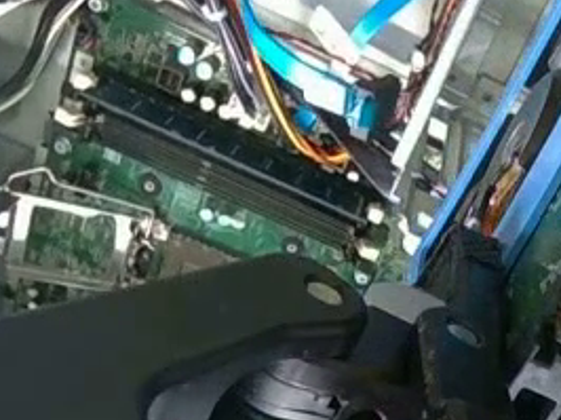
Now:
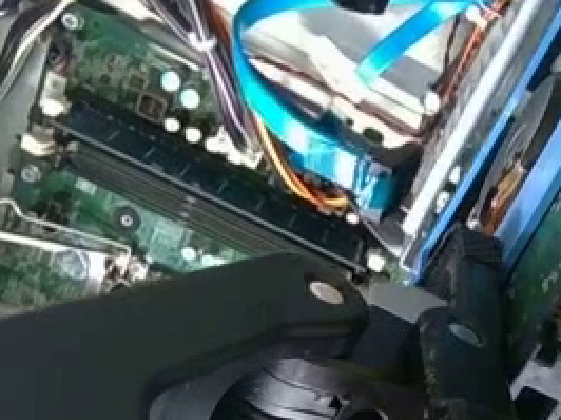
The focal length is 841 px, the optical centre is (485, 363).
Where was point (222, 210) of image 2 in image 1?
[235, 172]
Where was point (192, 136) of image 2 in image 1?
[207, 104]
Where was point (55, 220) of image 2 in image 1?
[86, 186]
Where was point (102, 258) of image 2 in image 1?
[128, 221]
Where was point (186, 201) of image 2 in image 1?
[203, 166]
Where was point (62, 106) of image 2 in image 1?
[90, 80]
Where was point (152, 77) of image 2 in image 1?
[170, 52]
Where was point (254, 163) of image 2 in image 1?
[263, 127]
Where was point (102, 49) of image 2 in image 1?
[124, 29]
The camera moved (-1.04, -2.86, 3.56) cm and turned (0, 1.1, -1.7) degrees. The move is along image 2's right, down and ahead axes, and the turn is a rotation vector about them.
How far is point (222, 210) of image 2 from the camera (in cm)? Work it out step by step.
Same point in image 1: (235, 172)
Lens distortion: small
Corrected for the turn = (235, 172) rotated by (0, -1.1, 1.7) degrees = (223, 163)
Shift in y = 163 − 210 = -47 px
Pixels from centre = 163 − 363 = -200 px
Depth = (focal length × move down − pixels from centre × move ahead) / shift = (841 × (-2.86) − (-200) × 3.56) / (-47) = (-2405.26 − (-712)) / (-47) = -1693.26 / (-47) = 36.0 cm
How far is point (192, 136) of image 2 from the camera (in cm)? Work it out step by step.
Same point in image 1: (207, 104)
Lens distortion: small
Corrected for the turn = (207, 104) rotated by (0, -1.1, 1.7) degrees = (197, 94)
Shift in y = 94 − 136 = -42 px
Pixels from centre = 94 − 363 = -269 px
Depth = (focal length × move down − pixels from centre × move ahead) / shift = (841 × (-2.86) − (-269) × 3.56) / (-42) = (-2405.26 − (-957.64)) / (-42) = -1447.62 / (-42) = 34.5 cm
